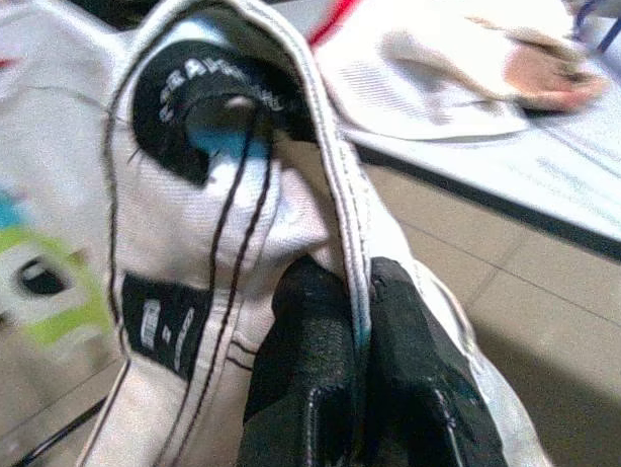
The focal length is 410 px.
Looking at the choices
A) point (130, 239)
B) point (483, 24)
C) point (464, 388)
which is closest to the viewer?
point (464, 388)

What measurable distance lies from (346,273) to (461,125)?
35.0cm

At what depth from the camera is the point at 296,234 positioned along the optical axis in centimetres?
8.3

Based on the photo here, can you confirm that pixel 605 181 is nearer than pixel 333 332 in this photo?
No

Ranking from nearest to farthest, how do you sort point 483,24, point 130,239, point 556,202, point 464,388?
point 464,388 < point 130,239 < point 556,202 < point 483,24

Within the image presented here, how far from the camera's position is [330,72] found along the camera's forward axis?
40.5cm

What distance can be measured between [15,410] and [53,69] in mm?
767

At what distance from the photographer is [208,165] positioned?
3.25 inches

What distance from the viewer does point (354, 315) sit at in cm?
6.9

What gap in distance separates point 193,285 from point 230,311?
0.011 m

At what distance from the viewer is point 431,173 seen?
0.358 m

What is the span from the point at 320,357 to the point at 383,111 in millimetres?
370

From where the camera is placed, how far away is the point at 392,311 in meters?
0.069

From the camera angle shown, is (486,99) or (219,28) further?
(486,99)

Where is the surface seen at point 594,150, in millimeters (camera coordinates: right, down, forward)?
(246, -72, 349)

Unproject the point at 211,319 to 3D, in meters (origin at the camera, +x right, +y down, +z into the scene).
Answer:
(-0.024, 0.021, 0.098)

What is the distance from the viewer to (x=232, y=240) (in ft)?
0.285

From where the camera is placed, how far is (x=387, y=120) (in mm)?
394

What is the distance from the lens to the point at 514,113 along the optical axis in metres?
0.393

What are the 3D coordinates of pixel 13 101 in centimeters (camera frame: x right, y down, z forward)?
(-37.2, -16.5, 51.2)

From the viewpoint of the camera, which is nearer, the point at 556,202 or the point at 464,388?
the point at 464,388

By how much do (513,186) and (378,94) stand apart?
0.160 m
